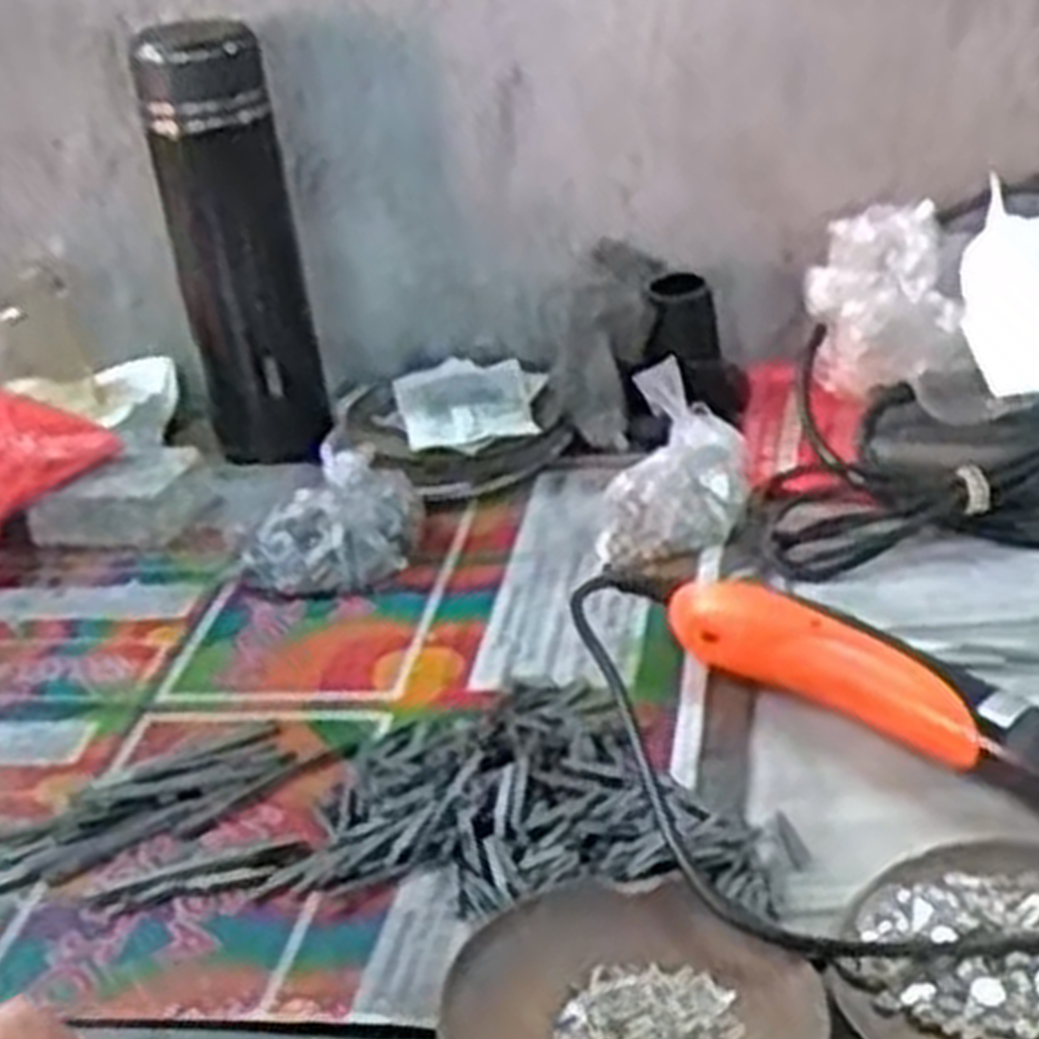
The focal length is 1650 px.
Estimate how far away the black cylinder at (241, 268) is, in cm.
83.9
